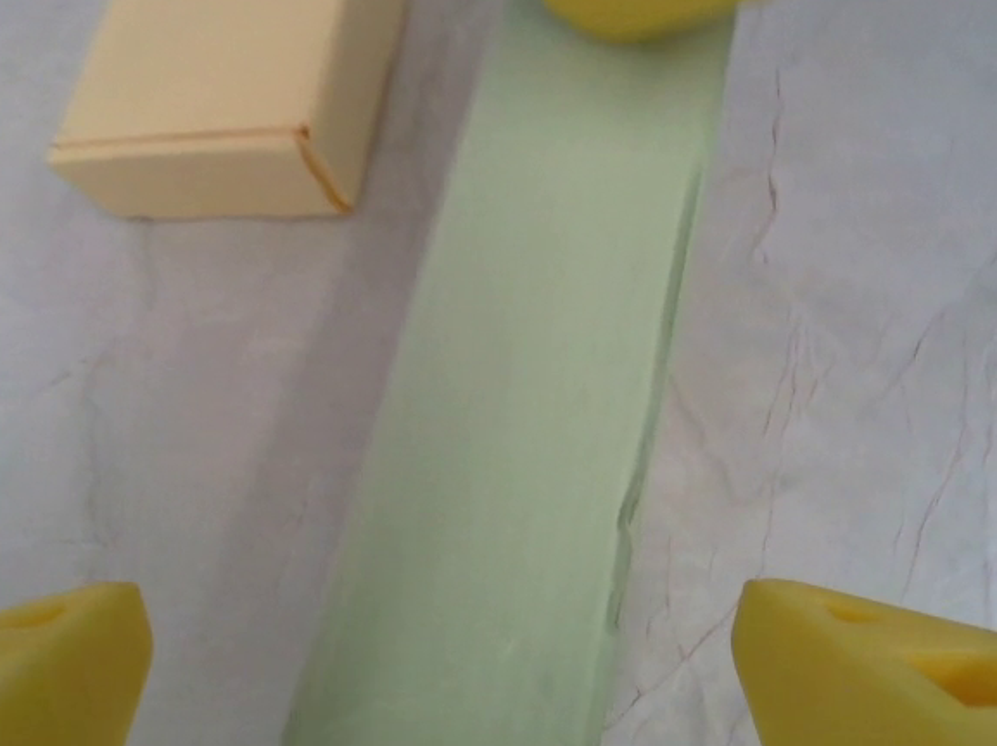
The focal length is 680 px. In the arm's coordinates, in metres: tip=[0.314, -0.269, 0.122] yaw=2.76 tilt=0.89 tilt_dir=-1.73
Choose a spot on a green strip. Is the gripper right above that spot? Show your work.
Green strip: at (465, 650)
Where the gripper would land: (440, 619)
Gap right in the picture ≈ 0.004 m
Gap up in the picture ≈ -0.004 m
Picture right, in the arm's axes = (cos(yaw), sin(yaw)) = (cos(2.76), sin(2.76)) = (-0.928, 0.372)
Picture up, in the arm's axes = (-sin(yaw), cos(yaw)) = (-0.372, -0.928)
Move = gap right * picture right + gap up * picture up = 0.004 * (-0.928, 0.372) + (-0.004) * (-0.372, -0.928) = (-0.002, 0.005) m
New position = tip + move = (0.314, -0.269) + (-0.002, 0.005) = (0.312, -0.264) m
Distance to move = sqrt((-0.002)^2 + 0.005^2) = 0.005 m
Lined up (within 0.02 m)? 0.005 < 0.02, so yes
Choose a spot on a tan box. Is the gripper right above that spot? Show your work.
Tan box: at (227, 101)
Where the gripper would land: (440, 619)
Gap right in the picture ≈ -0.082 m
Gap up in the picture ≈ 0.160 m
Picture right, in the arm's axes = (cos(yaw), sin(yaw)) = (cos(2.76), sin(2.76)) = (-0.928, 0.372)
Picture up, in the arm's axes = (-sin(yaw), cos(yaw)) = (-0.372, -0.928)
Move = gap right * picture right + gap up * picture up = -0.082 * (-0.928, 0.372) + 0.160 * (-0.372, -0.928) = (0.017, -0.179) m
New position = tip + move = (0.314, -0.269) + (0.017, -0.179) = (0.331, -0.448) m
Distance to move = sqrt(0.017^2 + (-0.179)^2) = 0.180 m
Lined up (within 0.02 m)? 0.180 >= 0.02, so no
